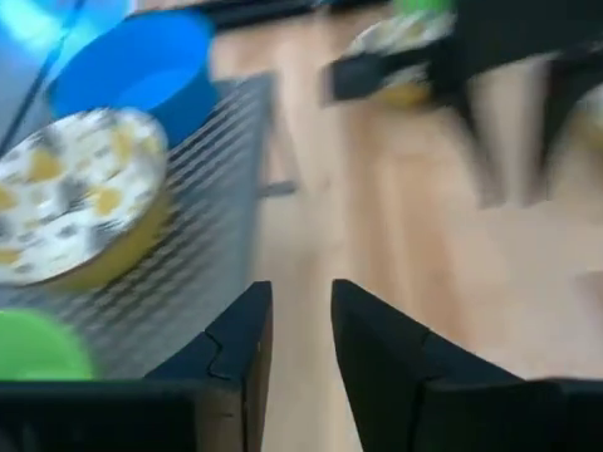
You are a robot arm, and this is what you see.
Question: Determine whether the surface at (99, 260) is located at a distance greater than 90 millimeters from the camera. Answer yes or no.
Answer: yes

Question: How far from the camera would you say the surface at (89, 69) is?
Answer: Roughly 303 millimeters.

Question: If you stretched a string from the surface at (24, 240) straight to the surface at (89, 69), how long would it be?
Answer: My estimate is 148 millimeters.

Question: Give me the range from the camera to the surface at (153, 254).
Answer: The camera is 243 millimeters from the surface at (153, 254).

Question: Is the surface at (525, 323) more distant from the camera than 800 millimeters? Answer yes or no.
Answer: no

Question: how far is it the surface at (153, 254) to the surface at (430, 133)
Answer: ~320 millimeters

Question: Need depth of the surface at (24, 240) from the camera.
Answer: The surface at (24, 240) sits about 233 millimeters away.

